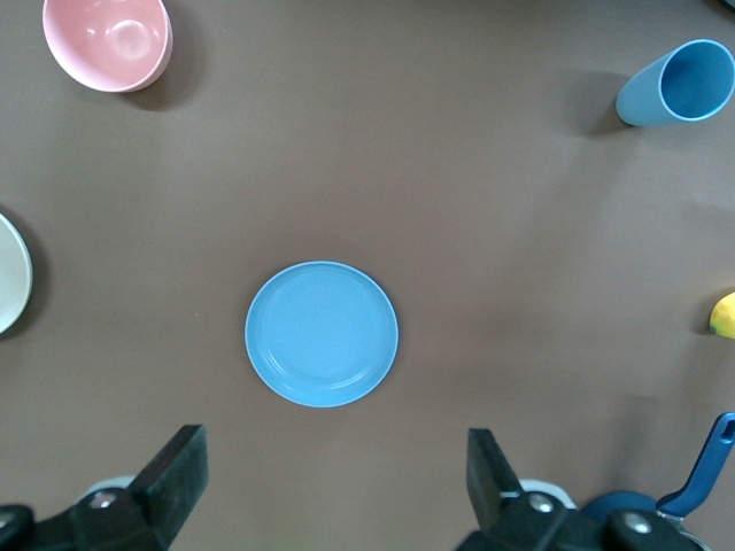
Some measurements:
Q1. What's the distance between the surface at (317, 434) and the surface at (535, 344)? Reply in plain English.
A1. approx 13.0 inches

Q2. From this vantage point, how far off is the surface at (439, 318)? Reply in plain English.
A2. Its depth is about 23.6 inches.

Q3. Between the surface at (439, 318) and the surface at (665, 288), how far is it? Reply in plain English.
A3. About 12.1 inches.

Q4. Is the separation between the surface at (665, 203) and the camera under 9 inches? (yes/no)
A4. no

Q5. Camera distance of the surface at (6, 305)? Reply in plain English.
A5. The camera is 22.7 inches from the surface at (6, 305).

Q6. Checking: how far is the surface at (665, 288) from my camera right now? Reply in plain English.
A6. I'd say 23.4 inches.

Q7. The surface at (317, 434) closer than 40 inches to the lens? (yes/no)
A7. yes

